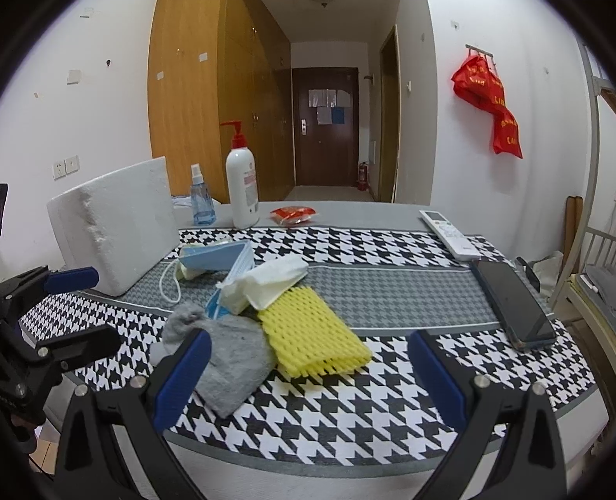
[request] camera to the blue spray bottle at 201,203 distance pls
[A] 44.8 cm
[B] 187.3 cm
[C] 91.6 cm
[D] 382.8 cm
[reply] A
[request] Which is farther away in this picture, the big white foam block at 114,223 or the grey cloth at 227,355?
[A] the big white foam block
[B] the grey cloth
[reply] A
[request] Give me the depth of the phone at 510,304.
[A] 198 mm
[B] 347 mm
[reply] A
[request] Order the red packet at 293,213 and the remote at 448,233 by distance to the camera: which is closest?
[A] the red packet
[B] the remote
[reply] B
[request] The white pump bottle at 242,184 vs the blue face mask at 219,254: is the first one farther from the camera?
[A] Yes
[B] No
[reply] A
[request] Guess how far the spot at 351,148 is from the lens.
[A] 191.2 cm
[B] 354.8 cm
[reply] B
